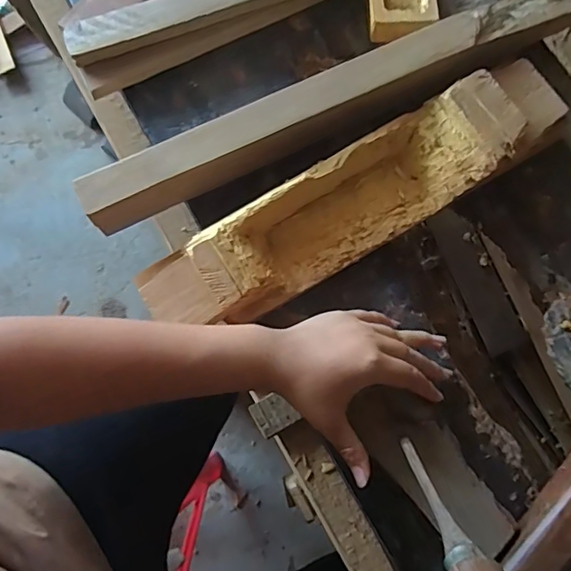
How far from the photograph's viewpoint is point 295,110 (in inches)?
17.41

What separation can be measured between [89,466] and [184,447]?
111mm

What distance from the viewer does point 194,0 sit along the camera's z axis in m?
0.487

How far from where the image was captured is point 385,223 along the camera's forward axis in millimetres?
457

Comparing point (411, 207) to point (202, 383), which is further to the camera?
point (411, 207)

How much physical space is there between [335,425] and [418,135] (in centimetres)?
26.4

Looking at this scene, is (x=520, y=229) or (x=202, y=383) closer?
(x=202, y=383)

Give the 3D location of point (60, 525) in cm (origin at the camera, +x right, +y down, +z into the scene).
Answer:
(-18.7, 19.9, 43.5)

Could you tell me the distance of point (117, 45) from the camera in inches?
19.01

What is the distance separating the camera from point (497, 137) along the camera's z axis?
437mm

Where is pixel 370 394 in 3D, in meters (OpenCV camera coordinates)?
(0.069, 0.088, 0.415)

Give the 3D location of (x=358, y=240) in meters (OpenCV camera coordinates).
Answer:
(0.065, -0.039, 0.453)

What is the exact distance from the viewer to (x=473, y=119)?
0.443 m

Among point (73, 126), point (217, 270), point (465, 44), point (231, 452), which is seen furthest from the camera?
point (73, 126)

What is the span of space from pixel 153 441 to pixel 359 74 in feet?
1.546

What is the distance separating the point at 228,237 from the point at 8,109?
1.121 m

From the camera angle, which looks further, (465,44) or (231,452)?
(231,452)

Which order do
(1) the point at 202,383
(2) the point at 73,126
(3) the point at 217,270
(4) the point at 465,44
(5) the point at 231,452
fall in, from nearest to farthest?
(1) the point at 202,383
(3) the point at 217,270
(4) the point at 465,44
(5) the point at 231,452
(2) the point at 73,126

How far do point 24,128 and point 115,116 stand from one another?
2.703ft

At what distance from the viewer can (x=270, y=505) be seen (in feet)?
3.473

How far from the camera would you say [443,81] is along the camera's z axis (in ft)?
1.567

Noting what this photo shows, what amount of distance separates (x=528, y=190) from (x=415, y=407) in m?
0.235

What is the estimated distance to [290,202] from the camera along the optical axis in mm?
450
